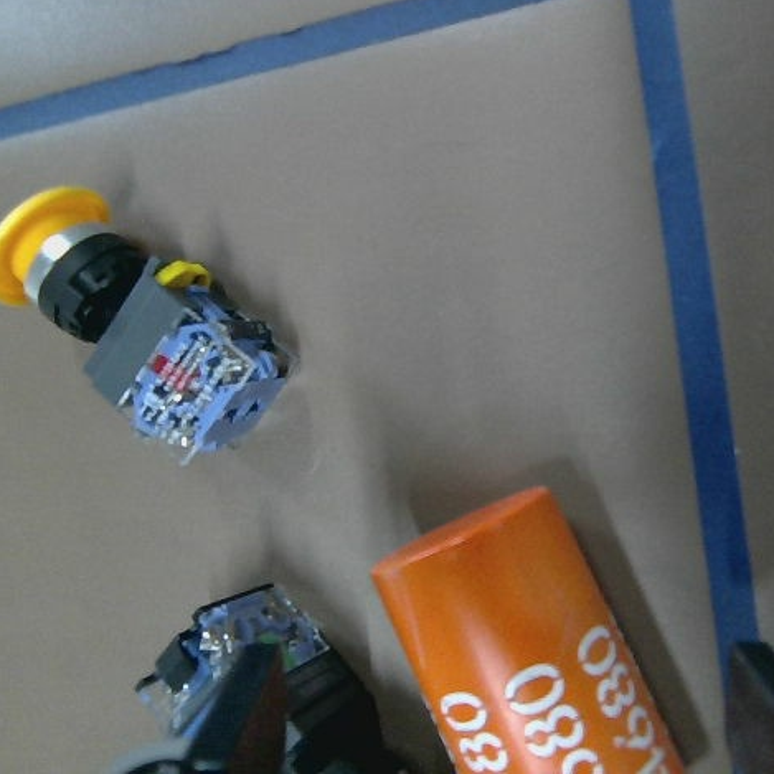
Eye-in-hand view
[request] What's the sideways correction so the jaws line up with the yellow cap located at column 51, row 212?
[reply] About 4.5 inches left.
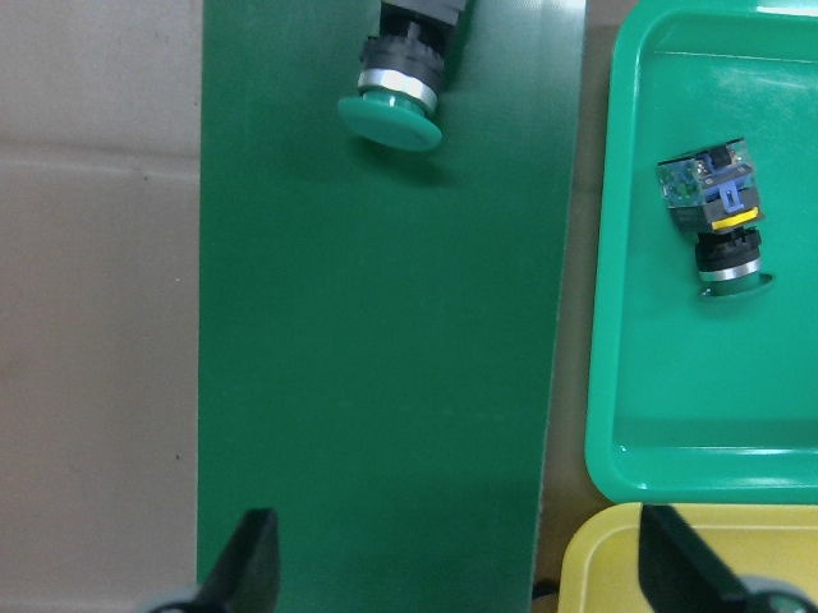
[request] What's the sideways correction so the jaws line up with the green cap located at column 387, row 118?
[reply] About 0.8 inches left.
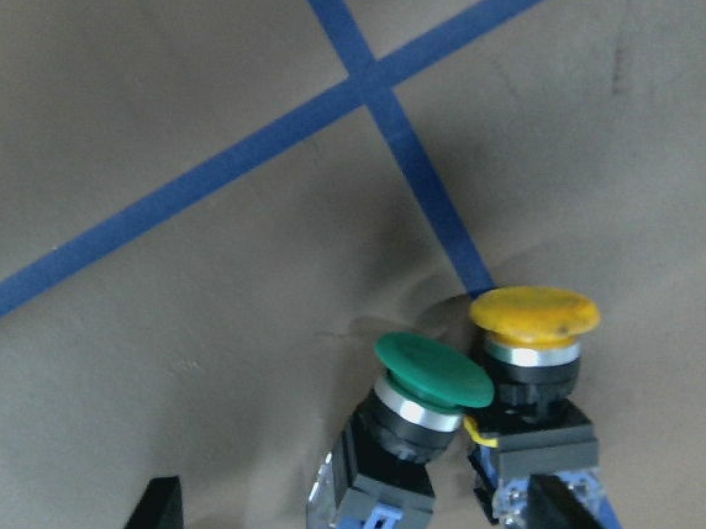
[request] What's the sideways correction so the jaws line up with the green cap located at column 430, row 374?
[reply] About 0.8 inches right.
